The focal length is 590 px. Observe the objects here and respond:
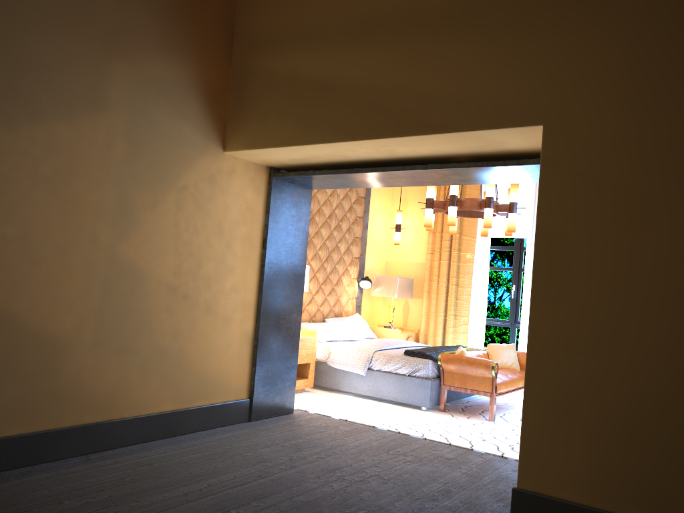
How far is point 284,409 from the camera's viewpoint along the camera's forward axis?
542 centimetres

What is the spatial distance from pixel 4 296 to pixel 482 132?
2.92 meters

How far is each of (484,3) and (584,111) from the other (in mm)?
945

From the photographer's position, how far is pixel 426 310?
8688 millimetres

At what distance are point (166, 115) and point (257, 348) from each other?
2043 mm

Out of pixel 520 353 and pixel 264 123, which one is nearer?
pixel 264 123

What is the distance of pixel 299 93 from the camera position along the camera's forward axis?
431 centimetres

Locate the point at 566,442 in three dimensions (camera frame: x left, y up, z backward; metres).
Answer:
(-1.18, -0.91, -3.11)

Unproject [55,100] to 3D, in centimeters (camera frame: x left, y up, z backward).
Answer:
(171, 101, -354)

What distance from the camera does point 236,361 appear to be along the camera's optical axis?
492cm

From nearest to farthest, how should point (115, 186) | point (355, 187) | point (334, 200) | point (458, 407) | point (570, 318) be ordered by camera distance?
point (570, 318) < point (115, 186) < point (355, 187) < point (458, 407) < point (334, 200)

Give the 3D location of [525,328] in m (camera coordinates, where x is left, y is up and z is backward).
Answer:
(-2.47, -0.81, -7.96)

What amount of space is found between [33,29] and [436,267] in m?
6.22

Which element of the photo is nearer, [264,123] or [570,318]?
[570,318]

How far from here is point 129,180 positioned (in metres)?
3.99

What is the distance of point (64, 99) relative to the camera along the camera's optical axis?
3582 mm

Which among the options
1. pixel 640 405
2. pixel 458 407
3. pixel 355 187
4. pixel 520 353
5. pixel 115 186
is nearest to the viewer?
pixel 640 405

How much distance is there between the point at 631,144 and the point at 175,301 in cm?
314

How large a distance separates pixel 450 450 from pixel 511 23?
3.11 meters

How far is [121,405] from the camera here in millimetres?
4022

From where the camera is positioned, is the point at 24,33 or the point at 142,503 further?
the point at 24,33

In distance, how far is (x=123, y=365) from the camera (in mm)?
4020

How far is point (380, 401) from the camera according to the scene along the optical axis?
6432 millimetres
